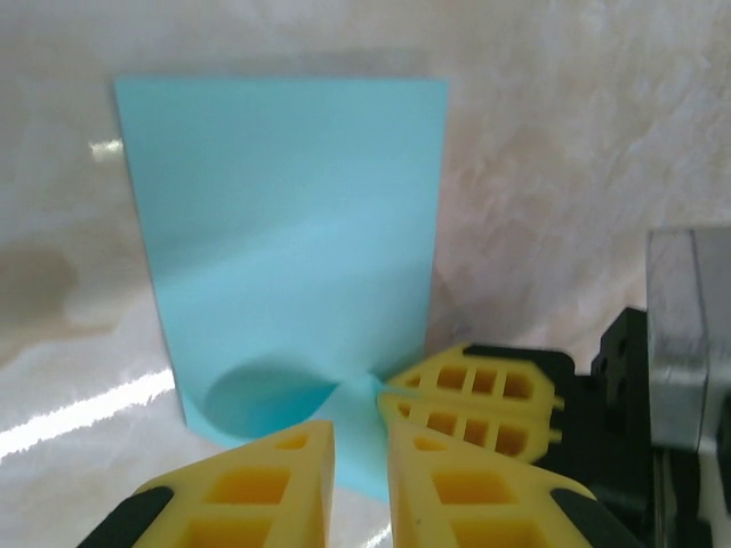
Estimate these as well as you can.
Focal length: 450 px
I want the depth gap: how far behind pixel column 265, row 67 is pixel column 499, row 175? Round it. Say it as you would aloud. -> Seven centimetres.
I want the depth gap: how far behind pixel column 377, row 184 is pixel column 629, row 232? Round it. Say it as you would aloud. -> Twelve centimetres.
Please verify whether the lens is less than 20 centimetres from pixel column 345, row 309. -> Yes.
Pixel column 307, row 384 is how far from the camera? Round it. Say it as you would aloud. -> Sixteen centimetres.
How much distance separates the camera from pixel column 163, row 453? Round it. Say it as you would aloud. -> Thirteen centimetres.
